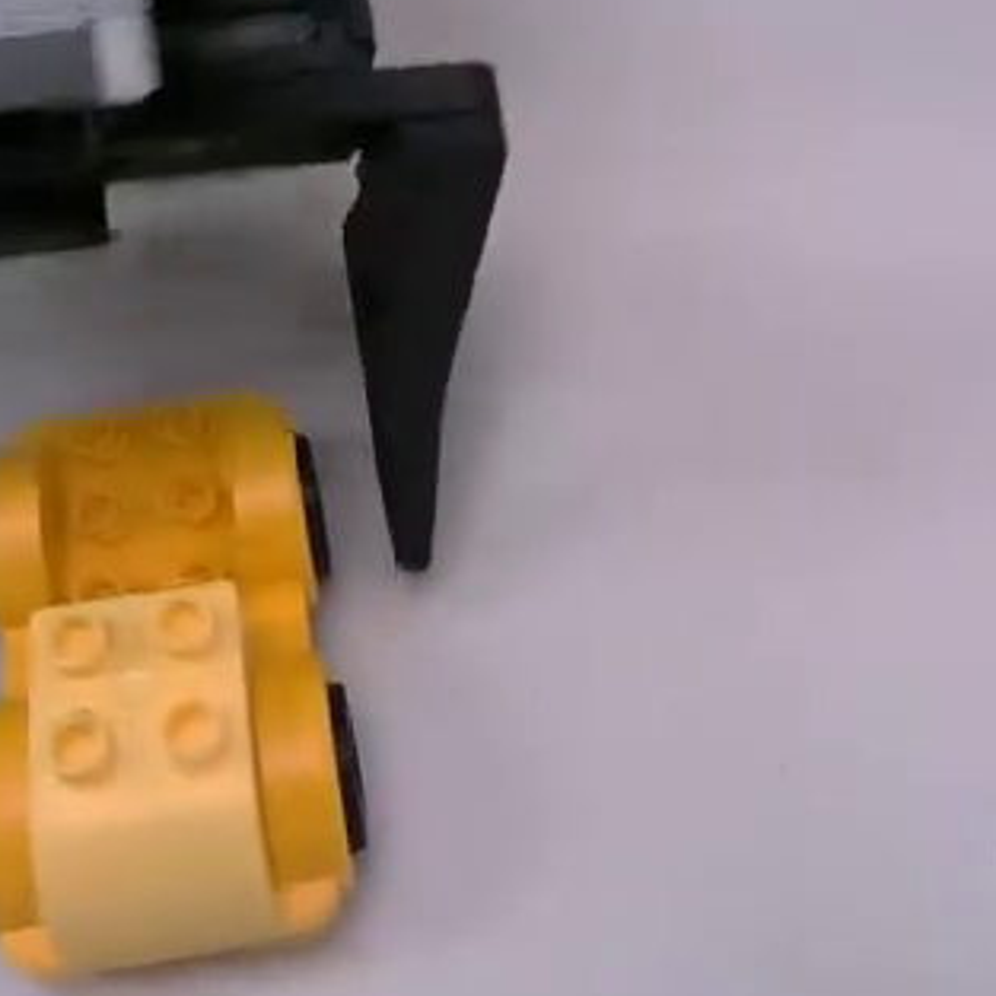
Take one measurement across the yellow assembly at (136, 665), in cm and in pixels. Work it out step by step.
Actual span ≈ 9.1 cm
Edge pixels: (102, 417), (177, 959)
Span in pixels = √((177 − 102)² + (959 − 417)²) = 547 px
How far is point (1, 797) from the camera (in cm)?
17.8
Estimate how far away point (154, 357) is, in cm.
26.4
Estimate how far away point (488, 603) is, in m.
0.230
